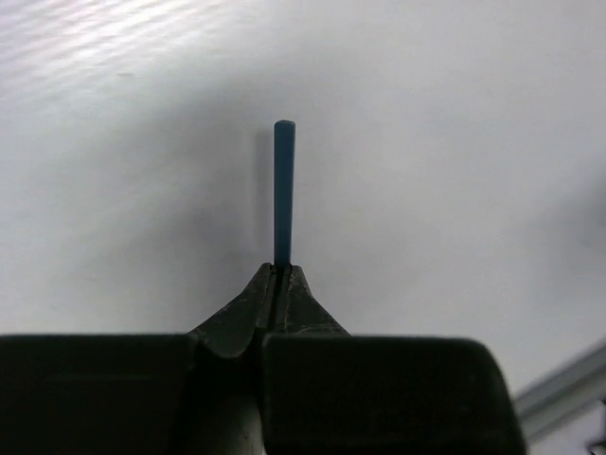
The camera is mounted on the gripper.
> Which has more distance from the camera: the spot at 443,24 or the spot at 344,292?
the spot at 344,292
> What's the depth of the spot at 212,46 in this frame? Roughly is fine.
about 14 cm
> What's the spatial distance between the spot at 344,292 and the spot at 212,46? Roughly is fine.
about 13 cm
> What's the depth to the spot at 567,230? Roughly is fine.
about 23 cm
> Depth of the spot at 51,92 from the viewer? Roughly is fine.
about 13 cm
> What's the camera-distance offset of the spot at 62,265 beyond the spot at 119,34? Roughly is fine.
about 2 cm
